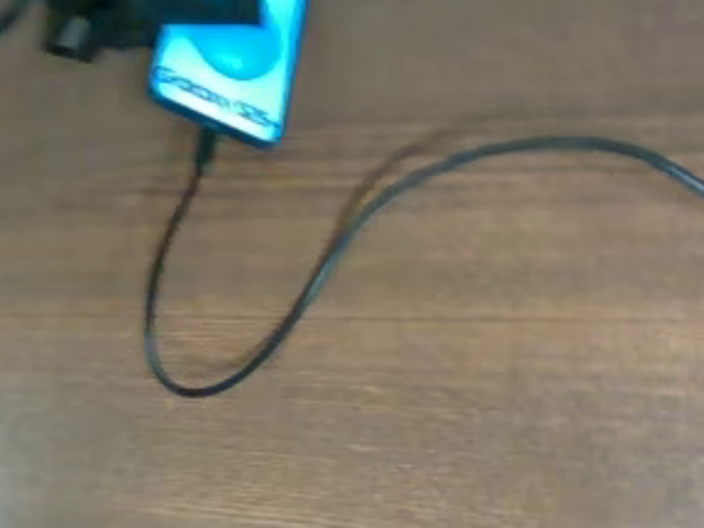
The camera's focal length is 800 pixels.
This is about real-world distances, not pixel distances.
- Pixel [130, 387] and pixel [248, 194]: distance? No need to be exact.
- about 123 mm
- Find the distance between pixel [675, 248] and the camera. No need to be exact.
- about 384 mm
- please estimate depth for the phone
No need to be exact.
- about 419 mm
